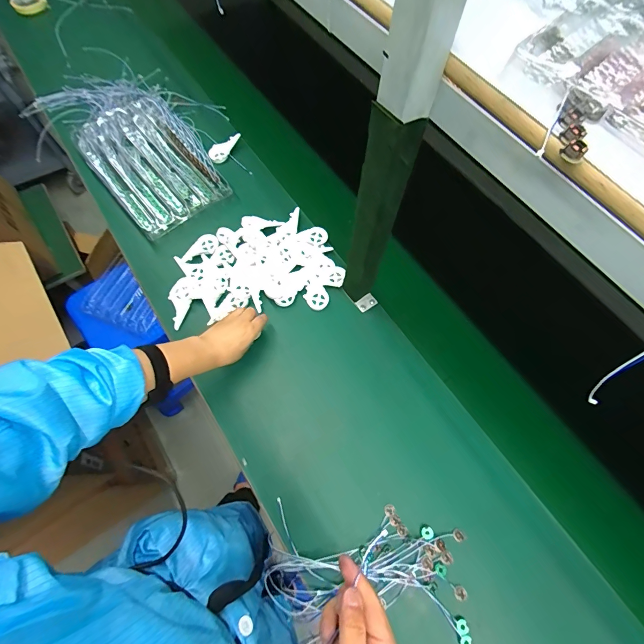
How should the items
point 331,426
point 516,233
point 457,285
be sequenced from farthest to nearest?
point 457,285
point 516,233
point 331,426

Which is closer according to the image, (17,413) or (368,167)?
(17,413)

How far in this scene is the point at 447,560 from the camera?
21.05 inches

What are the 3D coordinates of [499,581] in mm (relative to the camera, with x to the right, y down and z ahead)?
(269, 393, 517)

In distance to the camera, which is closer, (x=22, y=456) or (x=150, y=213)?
(x=22, y=456)

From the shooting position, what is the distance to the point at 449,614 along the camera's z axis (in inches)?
20.14

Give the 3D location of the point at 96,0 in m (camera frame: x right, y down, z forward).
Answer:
(-0.675, -0.961, 1.020)

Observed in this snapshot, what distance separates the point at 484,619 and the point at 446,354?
519 mm

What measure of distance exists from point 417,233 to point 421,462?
454 mm

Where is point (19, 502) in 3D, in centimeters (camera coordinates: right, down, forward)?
(-25.6, 15.3, 28.8)

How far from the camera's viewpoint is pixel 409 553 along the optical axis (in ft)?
1.756

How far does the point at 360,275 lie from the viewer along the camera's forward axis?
0.607 m

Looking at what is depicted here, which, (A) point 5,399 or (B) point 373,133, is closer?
(A) point 5,399

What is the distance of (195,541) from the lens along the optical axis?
0.464 m

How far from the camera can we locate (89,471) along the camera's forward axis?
29.69 inches

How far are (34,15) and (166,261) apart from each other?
3.273ft

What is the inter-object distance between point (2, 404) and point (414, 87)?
443 mm

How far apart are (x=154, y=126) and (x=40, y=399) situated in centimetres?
77.9

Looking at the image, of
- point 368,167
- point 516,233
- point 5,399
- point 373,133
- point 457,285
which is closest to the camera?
point 5,399

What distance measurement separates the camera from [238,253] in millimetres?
713

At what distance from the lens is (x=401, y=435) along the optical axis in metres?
0.606

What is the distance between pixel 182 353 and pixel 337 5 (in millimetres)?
467

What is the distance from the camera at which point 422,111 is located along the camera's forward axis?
0.344 m
